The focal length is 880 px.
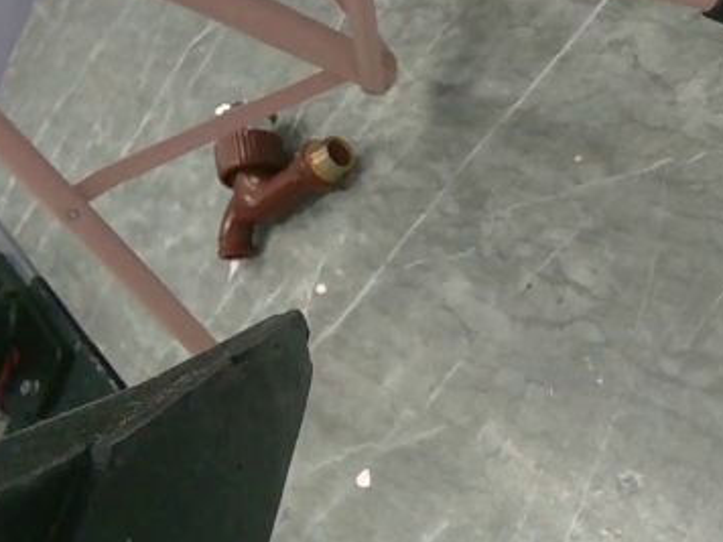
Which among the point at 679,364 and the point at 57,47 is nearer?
the point at 679,364

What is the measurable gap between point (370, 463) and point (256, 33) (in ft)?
0.661

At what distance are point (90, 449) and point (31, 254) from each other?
736 millimetres

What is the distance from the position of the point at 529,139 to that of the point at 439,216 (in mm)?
61

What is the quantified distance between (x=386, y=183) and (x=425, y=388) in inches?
4.42

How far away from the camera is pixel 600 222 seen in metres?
0.353

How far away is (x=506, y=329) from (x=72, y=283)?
43.8 cm

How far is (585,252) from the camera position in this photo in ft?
1.164

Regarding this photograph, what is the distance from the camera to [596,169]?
1.178ft

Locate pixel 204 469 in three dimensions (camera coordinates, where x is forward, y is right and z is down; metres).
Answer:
(0.116, -0.018, 0.024)

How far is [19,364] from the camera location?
72.5 cm

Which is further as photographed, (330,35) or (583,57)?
(330,35)

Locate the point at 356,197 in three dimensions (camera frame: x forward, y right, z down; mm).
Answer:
(480, -1, -39)

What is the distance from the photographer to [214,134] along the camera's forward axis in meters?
0.428

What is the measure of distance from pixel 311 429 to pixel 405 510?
0.266 ft

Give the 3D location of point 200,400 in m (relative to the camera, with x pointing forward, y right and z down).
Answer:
(0.115, -0.019, 0.016)

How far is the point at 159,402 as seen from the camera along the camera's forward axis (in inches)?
4.34

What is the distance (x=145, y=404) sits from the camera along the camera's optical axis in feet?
0.365

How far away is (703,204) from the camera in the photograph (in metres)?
0.315

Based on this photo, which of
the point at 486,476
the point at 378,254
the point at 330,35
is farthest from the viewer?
the point at 378,254

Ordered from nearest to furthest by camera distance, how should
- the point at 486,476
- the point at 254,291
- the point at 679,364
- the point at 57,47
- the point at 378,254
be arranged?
the point at 679,364, the point at 486,476, the point at 378,254, the point at 254,291, the point at 57,47

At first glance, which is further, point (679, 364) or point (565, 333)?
point (565, 333)

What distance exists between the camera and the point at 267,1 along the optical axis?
0.383 metres
